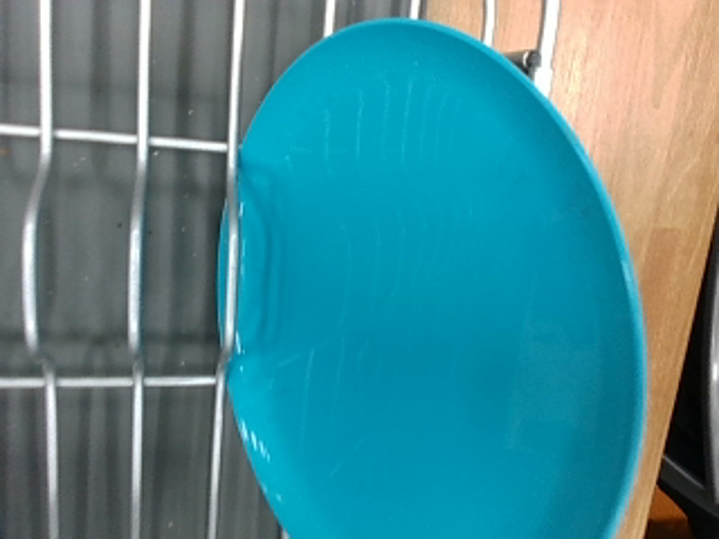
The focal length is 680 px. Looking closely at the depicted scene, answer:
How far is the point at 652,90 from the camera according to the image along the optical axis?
335 millimetres

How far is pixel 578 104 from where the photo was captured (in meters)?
0.327

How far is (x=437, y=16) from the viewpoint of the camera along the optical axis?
0.289 meters

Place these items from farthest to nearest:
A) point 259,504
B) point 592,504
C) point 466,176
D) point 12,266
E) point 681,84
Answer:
point 681,84, point 259,504, point 12,266, point 466,176, point 592,504

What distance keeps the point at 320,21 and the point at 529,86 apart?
138mm

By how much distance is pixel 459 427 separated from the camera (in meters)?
0.193

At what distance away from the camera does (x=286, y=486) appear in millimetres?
251

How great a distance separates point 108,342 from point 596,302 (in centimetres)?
19.6

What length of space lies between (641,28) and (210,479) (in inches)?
11.16

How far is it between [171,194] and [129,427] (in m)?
0.097

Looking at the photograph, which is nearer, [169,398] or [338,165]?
[338,165]

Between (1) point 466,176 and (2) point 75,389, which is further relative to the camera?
(2) point 75,389

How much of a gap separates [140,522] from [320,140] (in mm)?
176

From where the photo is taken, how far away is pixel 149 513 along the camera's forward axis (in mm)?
290

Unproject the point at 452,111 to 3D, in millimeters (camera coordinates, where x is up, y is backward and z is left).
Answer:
(40, -177, -21)

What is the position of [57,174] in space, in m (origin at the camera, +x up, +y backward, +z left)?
(0.035, -0.253, 0.115)

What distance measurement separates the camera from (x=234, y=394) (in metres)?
0.264

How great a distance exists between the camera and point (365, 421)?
0.224m

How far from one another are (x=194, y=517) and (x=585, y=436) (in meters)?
0.198

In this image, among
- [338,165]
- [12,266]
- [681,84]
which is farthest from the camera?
[681,84]

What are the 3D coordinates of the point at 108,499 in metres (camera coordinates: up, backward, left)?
(-0.095, -0.286, 0.108)

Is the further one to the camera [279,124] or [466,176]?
[279,124]

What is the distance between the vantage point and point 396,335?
209 millimetres
